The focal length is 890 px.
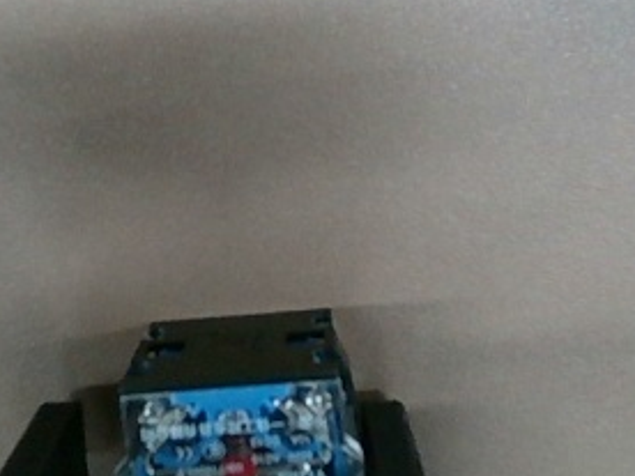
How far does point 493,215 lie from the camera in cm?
14.9

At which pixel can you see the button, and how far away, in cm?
(231, 454), 12.6 cm

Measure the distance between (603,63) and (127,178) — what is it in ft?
0.260

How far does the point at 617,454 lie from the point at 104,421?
0.292ft

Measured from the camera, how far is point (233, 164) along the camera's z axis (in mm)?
146

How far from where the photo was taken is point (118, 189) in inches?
5.77

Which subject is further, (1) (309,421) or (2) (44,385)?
(2) (44,385)

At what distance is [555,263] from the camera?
15.2 centimetres

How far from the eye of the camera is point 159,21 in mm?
139

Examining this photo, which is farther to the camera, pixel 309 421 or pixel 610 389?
pixel 610 389

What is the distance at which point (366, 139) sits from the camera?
0.145 meters

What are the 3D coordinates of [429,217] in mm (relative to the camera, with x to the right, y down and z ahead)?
(18, -4, 149)

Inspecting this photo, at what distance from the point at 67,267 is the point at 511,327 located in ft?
0.248

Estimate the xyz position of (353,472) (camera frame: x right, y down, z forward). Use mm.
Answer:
(5, 32, 128)

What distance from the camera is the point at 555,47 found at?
0.141 metres

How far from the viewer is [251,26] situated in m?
0.139

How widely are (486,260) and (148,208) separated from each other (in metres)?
0.057
